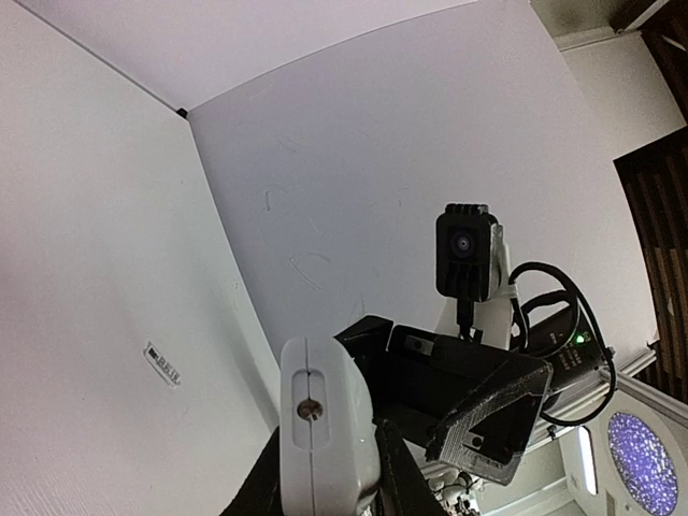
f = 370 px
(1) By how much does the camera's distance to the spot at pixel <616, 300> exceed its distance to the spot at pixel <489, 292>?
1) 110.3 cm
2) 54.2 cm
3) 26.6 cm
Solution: 2
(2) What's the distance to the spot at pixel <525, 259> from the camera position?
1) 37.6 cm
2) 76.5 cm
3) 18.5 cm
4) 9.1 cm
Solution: 2
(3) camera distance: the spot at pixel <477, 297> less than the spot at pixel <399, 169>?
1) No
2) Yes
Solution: 2
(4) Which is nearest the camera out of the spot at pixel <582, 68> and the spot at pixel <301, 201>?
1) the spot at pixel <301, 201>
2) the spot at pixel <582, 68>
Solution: 1
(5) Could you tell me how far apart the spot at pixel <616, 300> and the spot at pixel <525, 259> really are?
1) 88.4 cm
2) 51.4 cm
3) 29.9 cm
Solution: 3
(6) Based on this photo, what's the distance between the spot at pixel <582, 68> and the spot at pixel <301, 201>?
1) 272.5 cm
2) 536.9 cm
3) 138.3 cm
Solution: 3
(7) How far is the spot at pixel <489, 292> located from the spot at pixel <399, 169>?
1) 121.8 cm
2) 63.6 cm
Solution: 2
